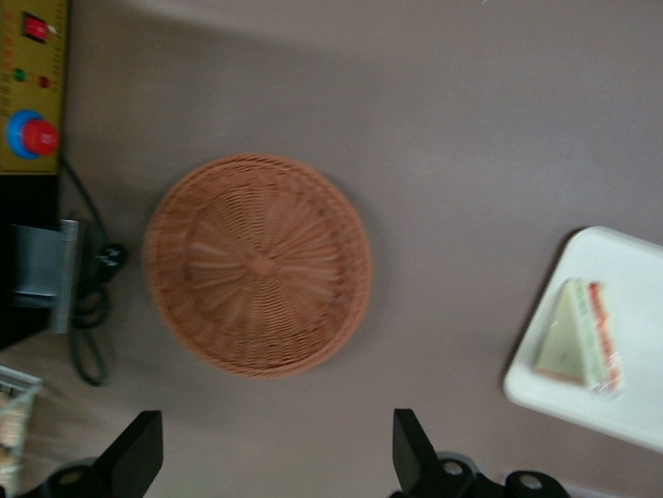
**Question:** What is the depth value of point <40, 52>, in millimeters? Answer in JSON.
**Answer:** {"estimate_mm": 474}

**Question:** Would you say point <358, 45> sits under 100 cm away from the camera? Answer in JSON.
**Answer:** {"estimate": true}

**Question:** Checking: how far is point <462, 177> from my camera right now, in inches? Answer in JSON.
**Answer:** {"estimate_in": 20.7}

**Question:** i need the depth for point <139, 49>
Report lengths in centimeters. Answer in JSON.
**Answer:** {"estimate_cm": 52.0}

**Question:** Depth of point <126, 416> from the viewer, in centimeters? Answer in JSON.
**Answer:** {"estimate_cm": 62.8}

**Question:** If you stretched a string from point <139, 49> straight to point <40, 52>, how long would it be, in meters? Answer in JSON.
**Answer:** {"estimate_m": 0.108}

